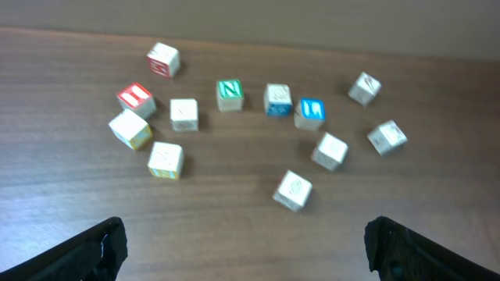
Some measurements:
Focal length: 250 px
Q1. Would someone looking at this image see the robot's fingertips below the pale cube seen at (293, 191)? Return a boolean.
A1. true

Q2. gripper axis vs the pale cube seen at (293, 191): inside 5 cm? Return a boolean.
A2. false

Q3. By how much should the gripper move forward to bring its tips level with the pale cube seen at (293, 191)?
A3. approx. 15.7 cm

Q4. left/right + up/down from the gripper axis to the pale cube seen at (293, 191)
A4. 4.8 cm right, then 10.1 cm down

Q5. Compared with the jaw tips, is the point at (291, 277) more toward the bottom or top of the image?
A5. bottom

